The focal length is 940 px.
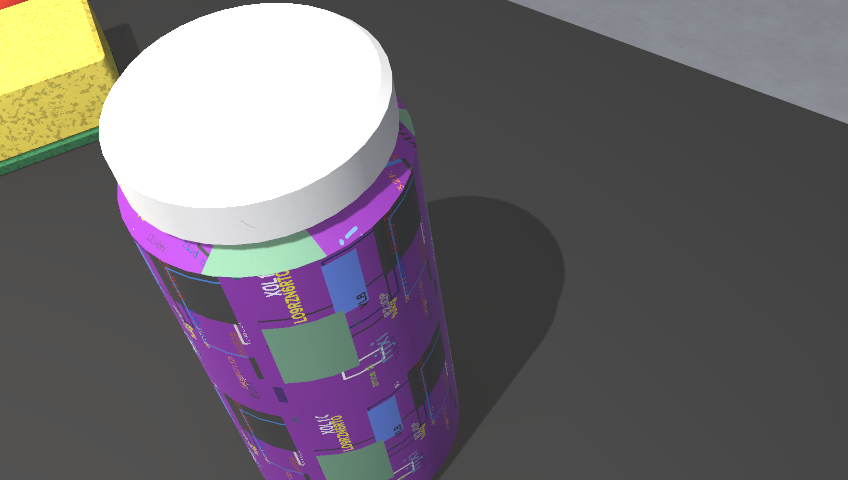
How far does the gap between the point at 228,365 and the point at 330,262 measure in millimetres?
47

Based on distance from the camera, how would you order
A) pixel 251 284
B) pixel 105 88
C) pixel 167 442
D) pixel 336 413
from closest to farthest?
pixel 251 284
pixel 336 413
pixel 167 442
pixel 105 88

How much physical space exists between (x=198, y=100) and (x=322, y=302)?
49 mm

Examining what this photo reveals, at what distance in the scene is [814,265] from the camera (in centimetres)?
32.3

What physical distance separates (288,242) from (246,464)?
0.14 meters

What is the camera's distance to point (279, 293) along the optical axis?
193mm

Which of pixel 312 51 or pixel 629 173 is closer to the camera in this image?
pixel 312 51

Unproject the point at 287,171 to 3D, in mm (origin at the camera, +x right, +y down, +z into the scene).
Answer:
(-26, -13, 178)

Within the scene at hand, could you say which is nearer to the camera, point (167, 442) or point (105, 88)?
point (167, 442)

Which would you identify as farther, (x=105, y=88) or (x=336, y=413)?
(x=105, y=88)

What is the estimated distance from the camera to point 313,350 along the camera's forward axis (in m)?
0.21

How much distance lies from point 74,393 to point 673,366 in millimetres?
201

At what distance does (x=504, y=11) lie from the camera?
0.43 metres

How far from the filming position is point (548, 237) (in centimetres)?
34.4

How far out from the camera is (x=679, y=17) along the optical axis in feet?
5.79

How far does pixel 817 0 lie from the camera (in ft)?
5.75

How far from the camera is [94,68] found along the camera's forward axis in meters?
0.38

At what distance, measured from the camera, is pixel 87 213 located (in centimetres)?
37.8

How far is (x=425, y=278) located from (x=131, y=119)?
7.7 centimetres

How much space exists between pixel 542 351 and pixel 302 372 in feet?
0.39

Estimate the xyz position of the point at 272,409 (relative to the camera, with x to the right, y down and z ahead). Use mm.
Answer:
(-37, 42, 231)

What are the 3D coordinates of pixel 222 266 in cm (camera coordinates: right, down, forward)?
(-4.0, 0.5, 18.9)

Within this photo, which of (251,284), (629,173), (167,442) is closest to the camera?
(251,284)
